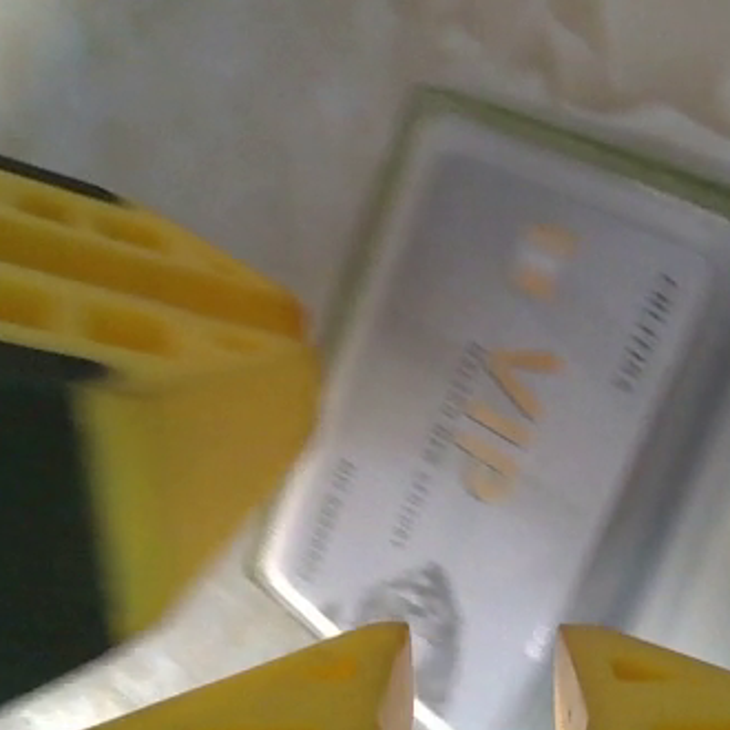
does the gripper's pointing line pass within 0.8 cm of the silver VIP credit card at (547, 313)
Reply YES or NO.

NO

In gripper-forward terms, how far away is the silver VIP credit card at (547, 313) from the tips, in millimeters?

~59 mm

